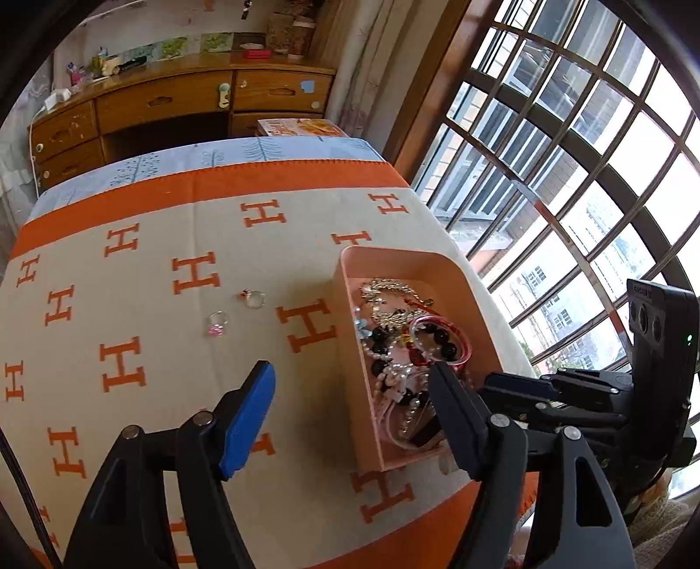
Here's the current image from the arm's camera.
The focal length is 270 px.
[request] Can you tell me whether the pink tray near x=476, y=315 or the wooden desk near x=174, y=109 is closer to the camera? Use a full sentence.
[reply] Between the pink tray near x=476, y=315 and the wooden desk near x=174, y=109, the one closer to the camera is the pink tray.
